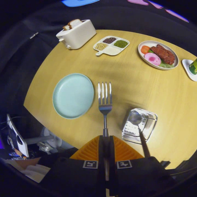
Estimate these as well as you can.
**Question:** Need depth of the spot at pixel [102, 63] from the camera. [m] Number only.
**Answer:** 0.377

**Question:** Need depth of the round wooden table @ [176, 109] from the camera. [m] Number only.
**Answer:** 0.241

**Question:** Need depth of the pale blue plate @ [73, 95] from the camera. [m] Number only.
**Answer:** 0.370

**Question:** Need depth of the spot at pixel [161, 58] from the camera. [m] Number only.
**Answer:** 0.279

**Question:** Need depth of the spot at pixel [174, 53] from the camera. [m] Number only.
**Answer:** 0.262

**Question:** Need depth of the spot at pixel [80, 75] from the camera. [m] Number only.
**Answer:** 0.360

